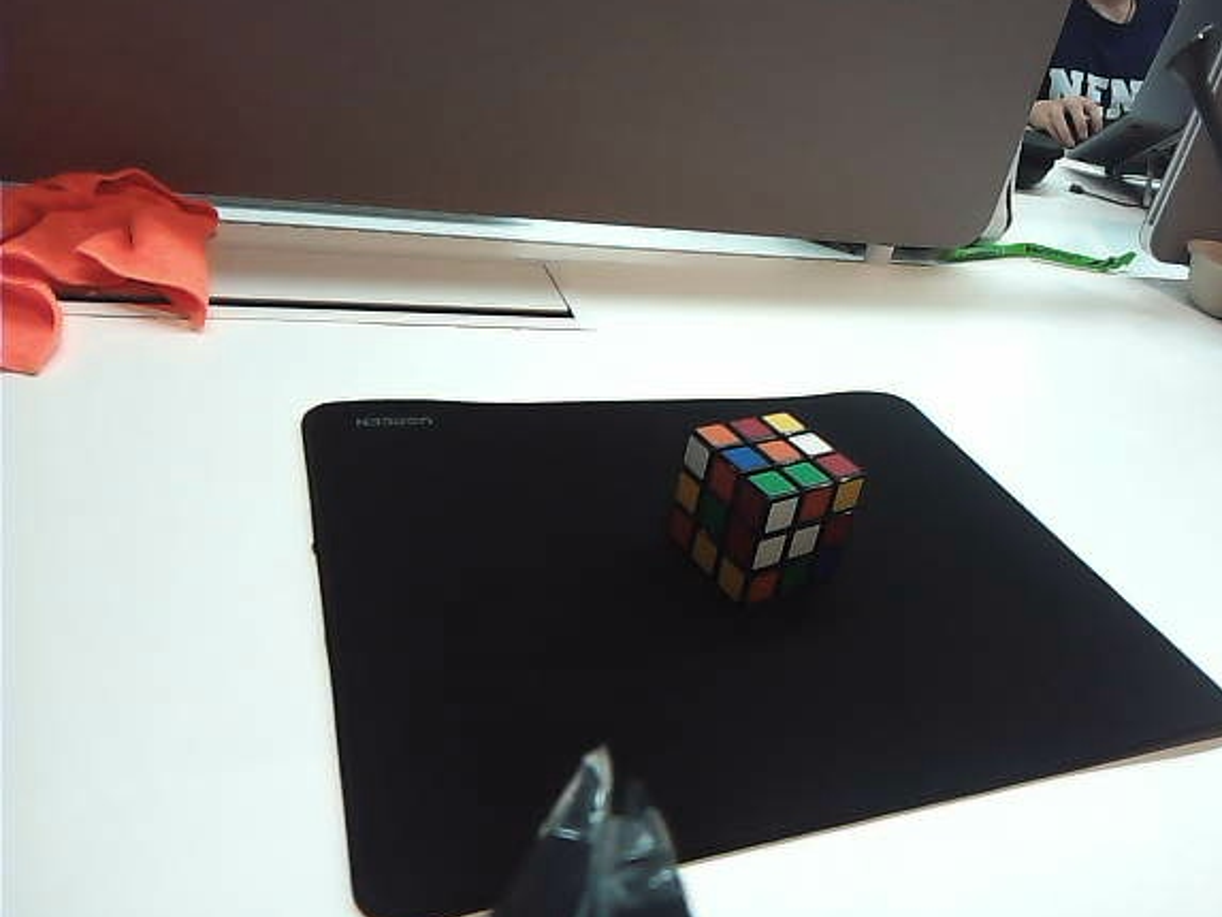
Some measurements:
1. Would the cube make it through a 3.8 centimeters-wide passage? Reply YES or NO.
NO.
2. What distance separates the cube from the camera?
38.9 centimeters.
